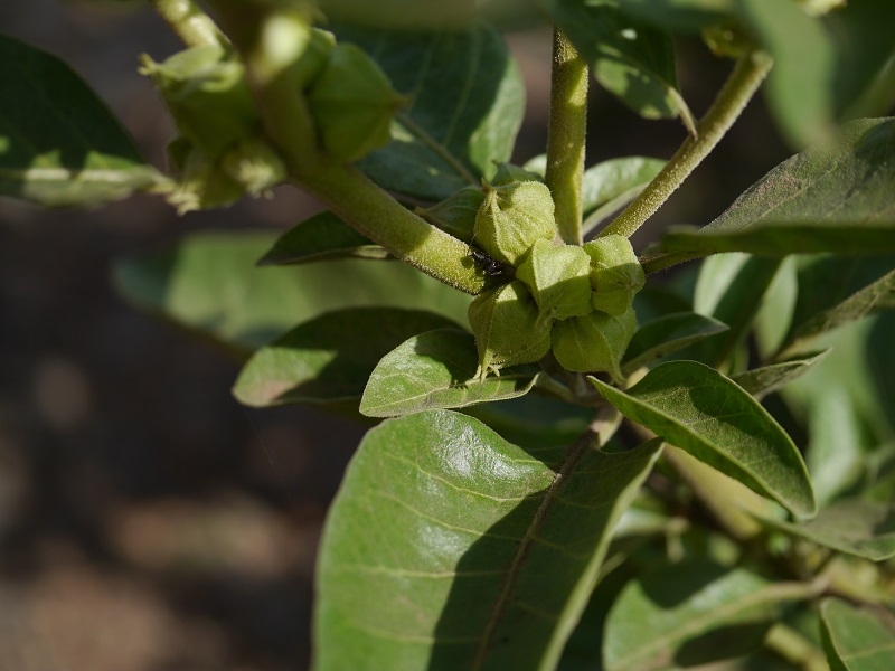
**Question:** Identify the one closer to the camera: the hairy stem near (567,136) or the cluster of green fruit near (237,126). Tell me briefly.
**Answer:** The cluster of green fruit is in front.

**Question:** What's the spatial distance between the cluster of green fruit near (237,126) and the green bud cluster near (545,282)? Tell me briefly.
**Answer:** Roughly 0.040 meters in a straight line.

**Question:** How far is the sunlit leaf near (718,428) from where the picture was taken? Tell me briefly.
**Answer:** Close to 0.165 meters.

